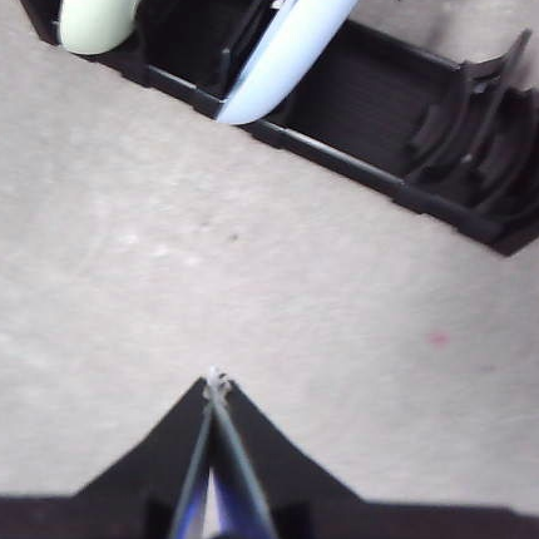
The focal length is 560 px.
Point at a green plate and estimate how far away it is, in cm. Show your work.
Pixel: (98, 14)
Opposite edges: (58, 19), (134, 19)
Apparent size = 134 − 58 = 76 px
True size ≈ 4.7 cm
Depth = focal length × true size / apparent size = 560 × 4.7 / 76 = 34.6 cm
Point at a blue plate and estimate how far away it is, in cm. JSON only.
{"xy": [291, 45], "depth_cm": 29.3}
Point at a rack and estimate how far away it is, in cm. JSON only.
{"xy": [411, 122], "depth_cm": 43.0}
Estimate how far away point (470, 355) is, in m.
0.391
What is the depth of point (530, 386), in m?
0.385
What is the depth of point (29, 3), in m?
0.418
